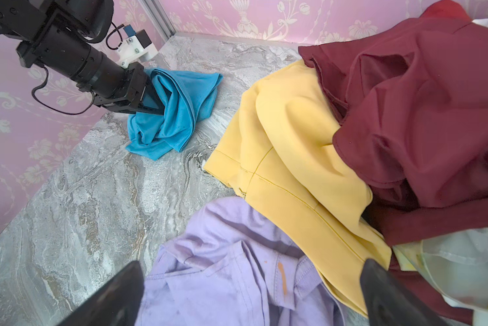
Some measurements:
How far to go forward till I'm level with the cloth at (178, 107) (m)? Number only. 0.357
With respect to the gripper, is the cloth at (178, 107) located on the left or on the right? left
